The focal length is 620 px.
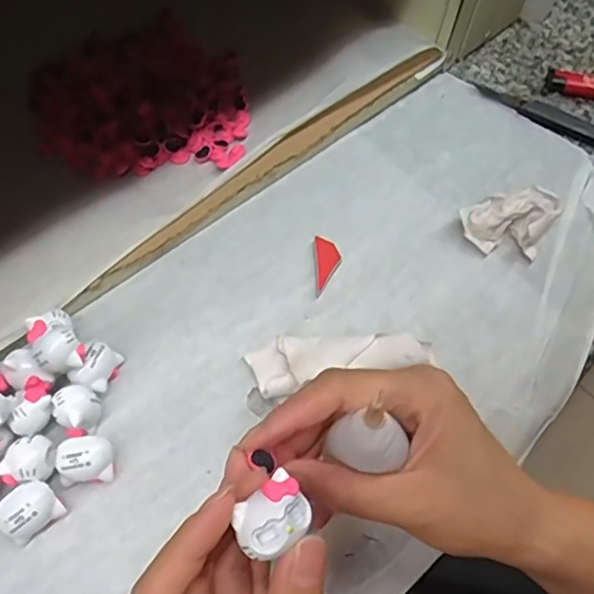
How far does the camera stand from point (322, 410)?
0.745 feet

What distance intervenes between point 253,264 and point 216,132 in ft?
0.311

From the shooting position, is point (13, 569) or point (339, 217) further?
point (339, 217)

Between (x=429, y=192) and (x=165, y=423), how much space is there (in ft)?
0.752

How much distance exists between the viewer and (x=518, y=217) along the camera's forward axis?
384mm

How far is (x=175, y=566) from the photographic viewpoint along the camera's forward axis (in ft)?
0.616

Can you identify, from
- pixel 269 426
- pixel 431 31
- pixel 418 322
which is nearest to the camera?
pixel 269 426

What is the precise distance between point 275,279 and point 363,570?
163 mm

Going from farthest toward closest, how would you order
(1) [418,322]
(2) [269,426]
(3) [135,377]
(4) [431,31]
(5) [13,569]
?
(4) [431,31] > (1) [418,322] > (3) [135,377] > (5) [13,569] > (2) [269,426]

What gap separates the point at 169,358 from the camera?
331mm

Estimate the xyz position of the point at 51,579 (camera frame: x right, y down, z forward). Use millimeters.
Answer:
(-107, 123, 270)

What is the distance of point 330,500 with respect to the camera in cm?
22.4

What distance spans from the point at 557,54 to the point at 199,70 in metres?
0.303

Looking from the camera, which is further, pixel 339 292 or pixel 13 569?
pixel 339 292

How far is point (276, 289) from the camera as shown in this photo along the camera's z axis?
359mm

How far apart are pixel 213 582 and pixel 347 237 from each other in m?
0.221

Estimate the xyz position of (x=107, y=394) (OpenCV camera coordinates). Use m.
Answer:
(-0.097, 0.050, 0.317)

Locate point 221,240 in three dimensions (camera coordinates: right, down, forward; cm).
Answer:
(-4.5, -3.4, 37.4)

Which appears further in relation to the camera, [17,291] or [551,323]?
[551,323]

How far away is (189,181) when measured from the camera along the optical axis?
1.240 ft

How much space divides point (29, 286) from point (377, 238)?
20.4cm

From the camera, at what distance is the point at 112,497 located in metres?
0.289

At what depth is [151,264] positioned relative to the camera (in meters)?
0.355
